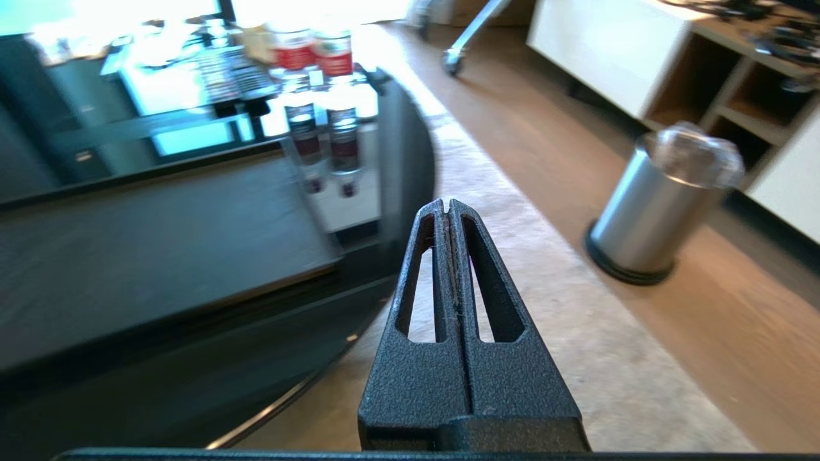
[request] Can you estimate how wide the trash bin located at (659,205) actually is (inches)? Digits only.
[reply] 7.5
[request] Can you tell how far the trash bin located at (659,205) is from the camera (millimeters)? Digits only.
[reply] 885
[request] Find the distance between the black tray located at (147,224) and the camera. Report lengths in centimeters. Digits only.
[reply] 47.1
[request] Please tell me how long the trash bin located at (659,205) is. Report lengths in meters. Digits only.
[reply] 0.374
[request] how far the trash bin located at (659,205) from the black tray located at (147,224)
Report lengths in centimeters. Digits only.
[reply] 92.7
